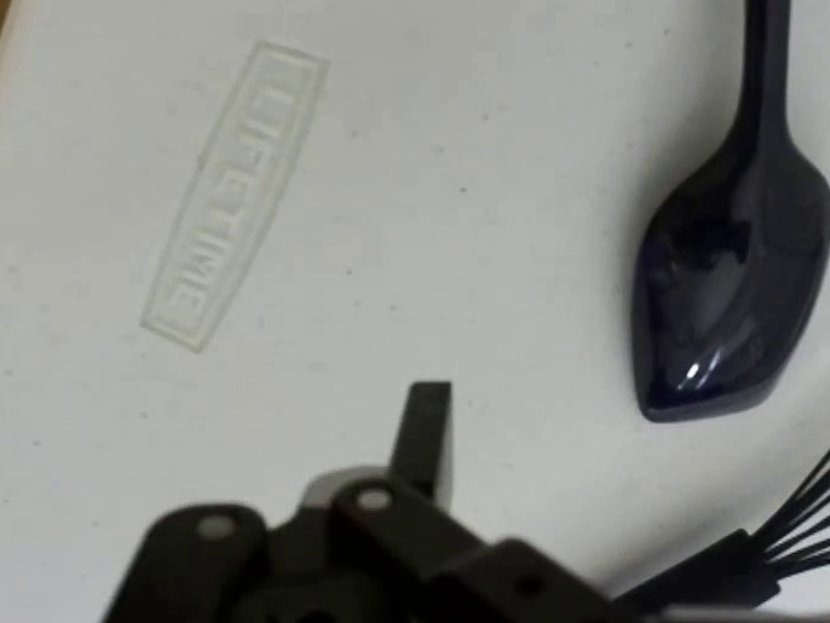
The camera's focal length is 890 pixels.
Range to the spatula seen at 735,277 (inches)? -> 8.9 inches
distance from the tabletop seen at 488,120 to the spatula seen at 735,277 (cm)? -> 7.3 centimetres
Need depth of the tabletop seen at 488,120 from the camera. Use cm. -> 21.1 centimetres
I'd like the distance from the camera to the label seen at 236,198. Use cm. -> 20.5 centimetres
